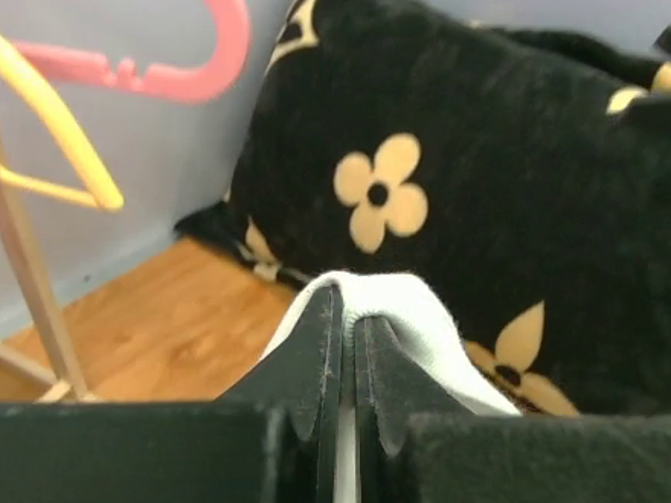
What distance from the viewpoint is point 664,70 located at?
0.54 meters

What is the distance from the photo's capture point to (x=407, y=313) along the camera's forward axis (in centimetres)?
13.8

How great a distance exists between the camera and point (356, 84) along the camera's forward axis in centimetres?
59.6

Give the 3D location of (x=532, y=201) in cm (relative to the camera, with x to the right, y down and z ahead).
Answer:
(16.8, -4.2, 50.1)

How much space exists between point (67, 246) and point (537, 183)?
1.745 ft

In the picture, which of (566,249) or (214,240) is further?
(214,240)

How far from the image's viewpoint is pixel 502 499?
0.102ft

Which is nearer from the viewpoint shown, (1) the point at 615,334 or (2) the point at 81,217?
(1) the point at 615,334

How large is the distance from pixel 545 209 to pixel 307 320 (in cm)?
41.9

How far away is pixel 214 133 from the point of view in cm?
80.0

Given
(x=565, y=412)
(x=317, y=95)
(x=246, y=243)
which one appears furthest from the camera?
(x=246, y=243)

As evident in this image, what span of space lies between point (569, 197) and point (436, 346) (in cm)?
39.0

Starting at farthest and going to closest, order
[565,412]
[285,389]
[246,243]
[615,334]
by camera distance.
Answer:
[246,243]
[565,412]
[615,334]
[285,389]

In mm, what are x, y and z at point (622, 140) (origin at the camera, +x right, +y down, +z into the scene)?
(238, -92, 482)

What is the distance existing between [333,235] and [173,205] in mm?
290

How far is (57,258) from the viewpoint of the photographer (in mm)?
705

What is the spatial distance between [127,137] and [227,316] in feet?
0.78

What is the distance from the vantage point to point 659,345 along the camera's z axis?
1.550ft

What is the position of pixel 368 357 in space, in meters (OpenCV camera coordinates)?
(0.006, 0.018, 0.101)

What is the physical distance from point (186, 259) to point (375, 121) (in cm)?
33.3

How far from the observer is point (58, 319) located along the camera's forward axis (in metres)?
0.52

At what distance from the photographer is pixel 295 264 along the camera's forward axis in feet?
2.33

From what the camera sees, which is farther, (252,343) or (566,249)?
(252,343)
